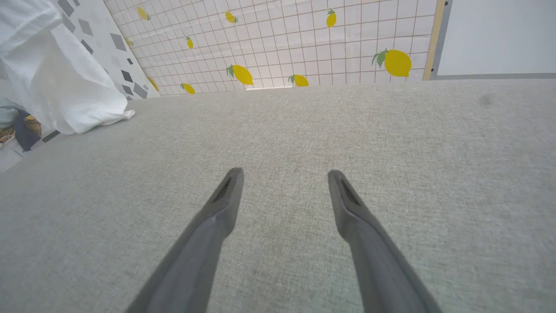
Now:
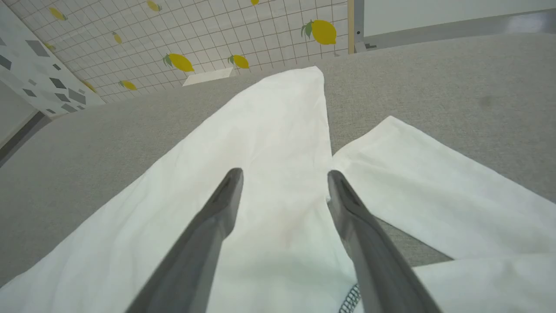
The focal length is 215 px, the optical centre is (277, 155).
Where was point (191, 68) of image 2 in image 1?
[250, 82]
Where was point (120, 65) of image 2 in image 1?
[186, 69]
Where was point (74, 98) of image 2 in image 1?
[137, 92]
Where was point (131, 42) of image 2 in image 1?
[202, 49]
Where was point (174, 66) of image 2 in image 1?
[235, 77]
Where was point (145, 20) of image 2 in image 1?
[219, 29]
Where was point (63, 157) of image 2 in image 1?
[116, 136]
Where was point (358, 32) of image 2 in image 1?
[432, 69]
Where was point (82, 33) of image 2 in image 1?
[160, 34]
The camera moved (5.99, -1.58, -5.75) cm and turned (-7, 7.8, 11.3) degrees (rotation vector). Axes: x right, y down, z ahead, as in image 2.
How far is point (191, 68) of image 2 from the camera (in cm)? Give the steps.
In image 1: (250, 82)
Lens distortion: small
Corrected for the turn = (250, 82) rotated by (7, -7.8, -11.3) degrees = (200, 59)
Shift in x = 200 - 191 = 9 px, too small to triangulate
Depth ≈ 91.7 cm
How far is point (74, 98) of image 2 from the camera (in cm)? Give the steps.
In image 1: (137, 92)
Lens distortion: too large to triangulate
Depth ≈ 113.4 cm
